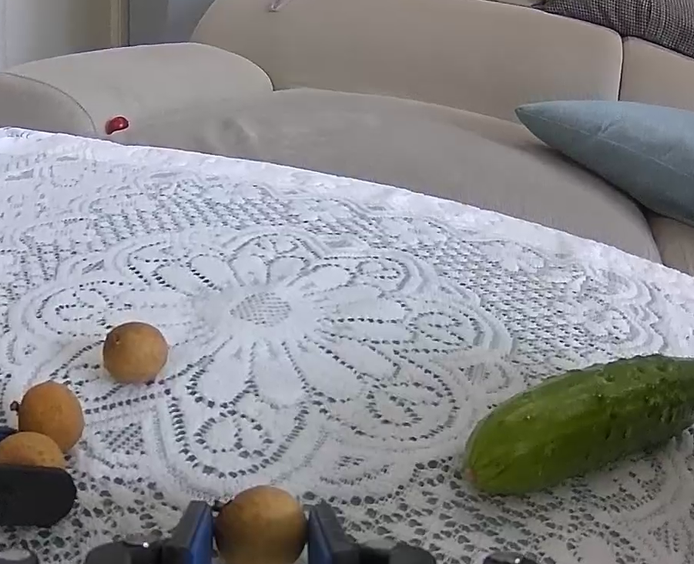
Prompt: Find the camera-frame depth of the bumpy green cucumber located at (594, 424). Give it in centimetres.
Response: 19.1 cm

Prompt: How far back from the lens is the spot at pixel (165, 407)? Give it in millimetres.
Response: 215 mm

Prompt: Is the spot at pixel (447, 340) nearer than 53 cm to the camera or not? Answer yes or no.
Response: Yes

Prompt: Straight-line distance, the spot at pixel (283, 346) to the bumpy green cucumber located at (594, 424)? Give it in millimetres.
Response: 142 mm

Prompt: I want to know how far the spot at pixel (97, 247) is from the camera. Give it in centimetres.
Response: 34.9 cm

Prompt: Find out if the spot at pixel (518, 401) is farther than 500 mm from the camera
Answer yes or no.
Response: No

